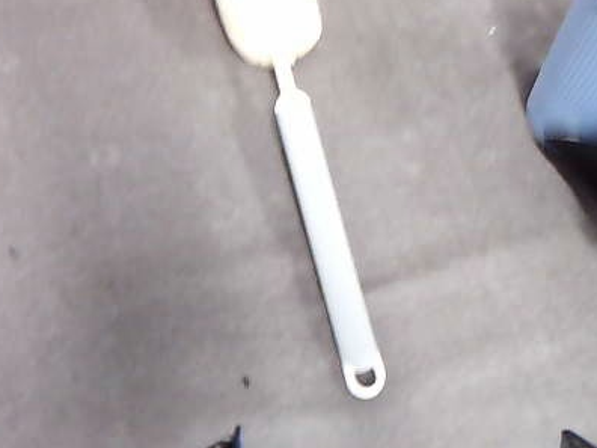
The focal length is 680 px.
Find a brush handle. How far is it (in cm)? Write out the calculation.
Position in the image: (364, 370)
Edge pixels: (283, 79), (371, 397)
Apparent span = √((371 - 283)² + (397 - 79)²) = 330 px
Actual span ≈ 17.8 cm
Distance from the camera = focal length · actual span / apparent span = 680 · 17.8 / 330 = 36.7 cm
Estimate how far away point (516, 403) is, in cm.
35.9
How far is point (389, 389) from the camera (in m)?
0.34
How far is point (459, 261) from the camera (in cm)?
38.1
